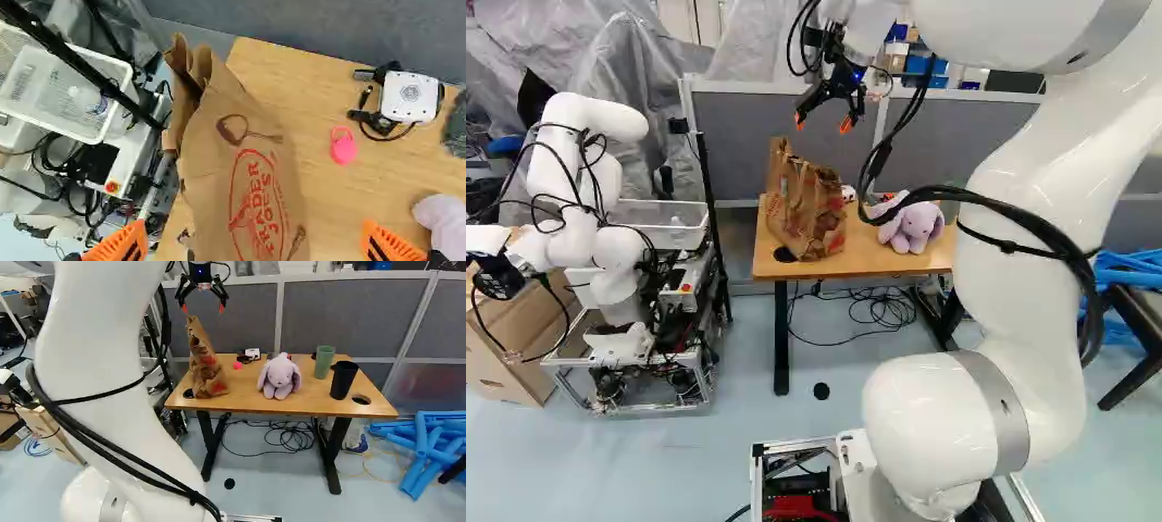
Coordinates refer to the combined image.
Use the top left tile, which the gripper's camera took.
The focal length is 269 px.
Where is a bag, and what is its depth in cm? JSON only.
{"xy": [244, 226], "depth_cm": 35.1}
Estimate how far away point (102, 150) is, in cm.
84.2
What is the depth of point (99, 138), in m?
0.60
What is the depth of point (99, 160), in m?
0.84
